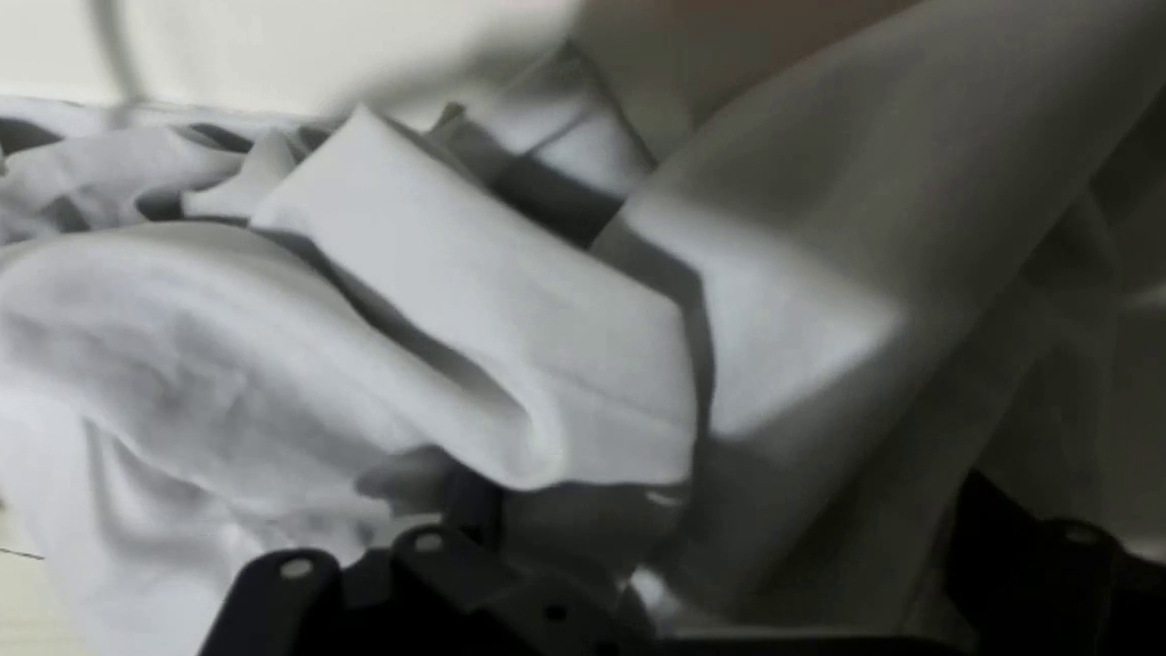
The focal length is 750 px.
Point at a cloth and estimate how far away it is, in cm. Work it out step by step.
Pixel: (257, 311)
Edges: (544, 62), (598, 591)
Size in pixels = √((598 - 544)² + (591 - 62)²) = 532 px
Physical size ≈ 9.5 cm
Depth = focal length · physical size / size in pixels = 750 · 9.5 / 532 = 13.4 cm
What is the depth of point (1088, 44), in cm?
11.5
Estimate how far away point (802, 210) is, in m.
0.12
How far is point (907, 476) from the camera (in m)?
0.13
